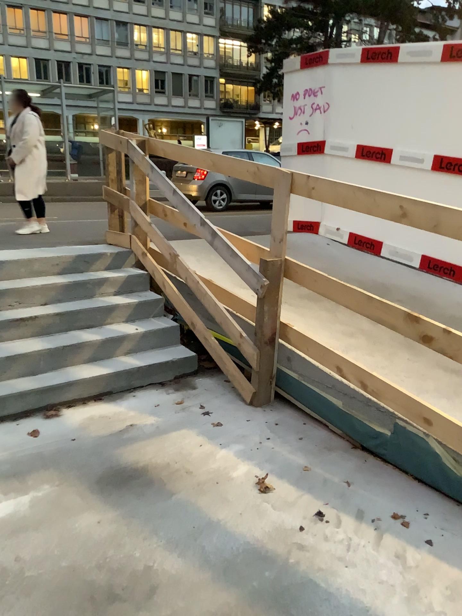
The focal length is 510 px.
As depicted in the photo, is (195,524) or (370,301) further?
(370,301)

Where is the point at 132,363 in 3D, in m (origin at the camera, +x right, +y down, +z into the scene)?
(-0.71, 0.45, 3.73)

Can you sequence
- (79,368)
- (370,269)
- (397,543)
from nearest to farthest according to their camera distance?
(397,543) → (79,368) → (370,269)

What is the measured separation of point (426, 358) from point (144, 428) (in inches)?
70.2

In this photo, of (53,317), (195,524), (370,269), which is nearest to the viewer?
(195,524)

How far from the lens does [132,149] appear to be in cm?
427

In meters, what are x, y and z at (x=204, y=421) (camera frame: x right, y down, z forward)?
(-0.16, 0.75, 3.20)

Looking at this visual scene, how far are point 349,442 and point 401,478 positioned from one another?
0.39 meters

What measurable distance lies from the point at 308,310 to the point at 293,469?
5.07 ft

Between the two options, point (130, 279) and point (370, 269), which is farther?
point (370, 269)

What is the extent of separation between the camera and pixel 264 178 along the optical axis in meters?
3.16

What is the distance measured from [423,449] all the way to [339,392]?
59 cm

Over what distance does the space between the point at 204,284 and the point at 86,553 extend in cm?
212

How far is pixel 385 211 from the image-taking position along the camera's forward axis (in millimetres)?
2490

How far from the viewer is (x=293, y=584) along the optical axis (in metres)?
1.92

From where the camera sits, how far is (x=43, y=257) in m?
4.39

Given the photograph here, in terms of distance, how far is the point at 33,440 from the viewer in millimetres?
2965

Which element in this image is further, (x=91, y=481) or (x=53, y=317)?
(x=53, y=317)

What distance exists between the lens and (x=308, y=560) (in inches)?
80.4

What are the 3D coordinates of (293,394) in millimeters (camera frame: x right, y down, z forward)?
(409, 601, 3287)

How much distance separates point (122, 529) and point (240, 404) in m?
1.34

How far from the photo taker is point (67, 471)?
2.66m

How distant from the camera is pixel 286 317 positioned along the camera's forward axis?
3.83 m
